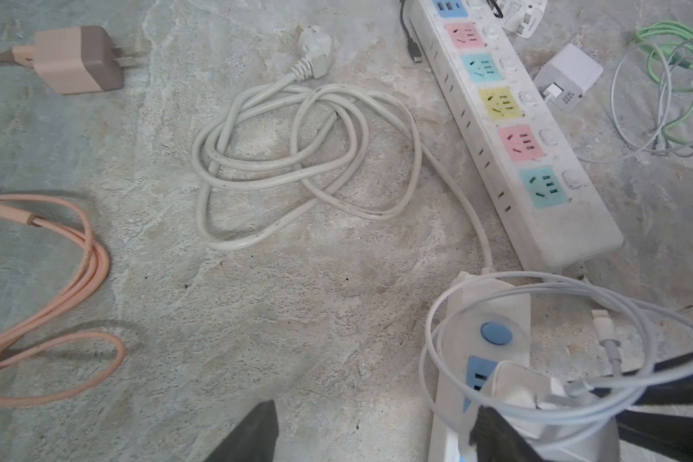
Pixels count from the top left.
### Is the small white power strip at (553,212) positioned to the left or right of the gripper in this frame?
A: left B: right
B

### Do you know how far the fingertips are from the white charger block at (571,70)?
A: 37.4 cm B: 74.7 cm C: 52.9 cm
A

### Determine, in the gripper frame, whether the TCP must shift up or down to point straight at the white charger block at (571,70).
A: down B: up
B

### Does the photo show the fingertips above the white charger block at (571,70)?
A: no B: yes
A

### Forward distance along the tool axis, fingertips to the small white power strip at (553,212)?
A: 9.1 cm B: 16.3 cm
B

